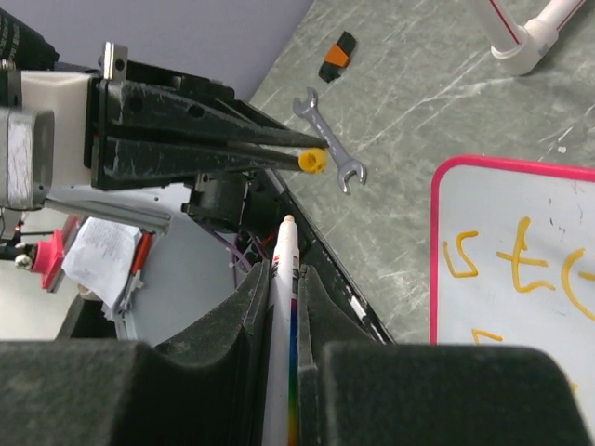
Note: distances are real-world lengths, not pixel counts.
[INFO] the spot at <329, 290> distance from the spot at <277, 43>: 49 cm.
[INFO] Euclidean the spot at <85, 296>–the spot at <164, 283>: 39 cm.
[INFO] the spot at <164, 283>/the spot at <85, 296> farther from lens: The spot at <85, 296>.
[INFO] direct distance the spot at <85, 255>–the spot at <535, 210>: 110 cm.
